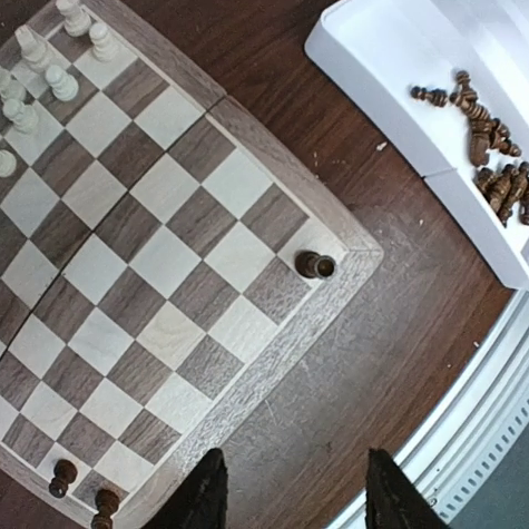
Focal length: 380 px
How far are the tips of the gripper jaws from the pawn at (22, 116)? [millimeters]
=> about 219mm
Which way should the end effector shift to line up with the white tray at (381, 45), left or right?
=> right
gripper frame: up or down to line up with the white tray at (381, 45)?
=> up
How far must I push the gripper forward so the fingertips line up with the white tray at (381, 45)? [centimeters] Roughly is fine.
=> about 24cm
